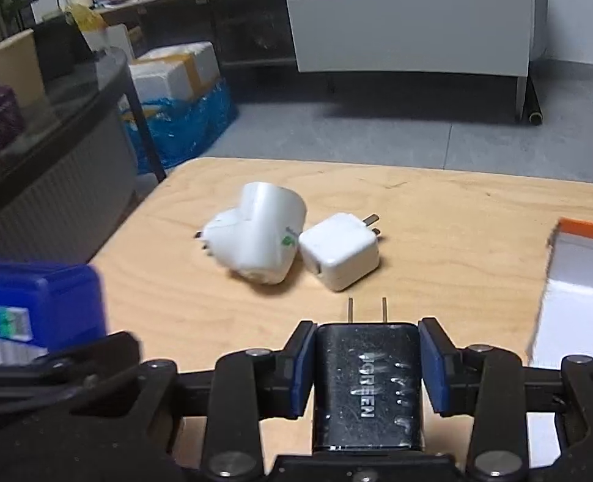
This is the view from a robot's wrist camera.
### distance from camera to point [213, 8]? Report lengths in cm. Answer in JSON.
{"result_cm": 124.0}

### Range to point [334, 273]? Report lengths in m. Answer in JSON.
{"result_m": 0.279}

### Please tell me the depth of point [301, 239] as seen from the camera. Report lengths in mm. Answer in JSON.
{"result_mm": 294}

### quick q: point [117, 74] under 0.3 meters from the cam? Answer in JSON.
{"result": false}

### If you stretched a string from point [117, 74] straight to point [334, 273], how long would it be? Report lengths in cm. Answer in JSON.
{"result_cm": 51.0}

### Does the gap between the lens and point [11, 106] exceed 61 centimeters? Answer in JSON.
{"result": false}

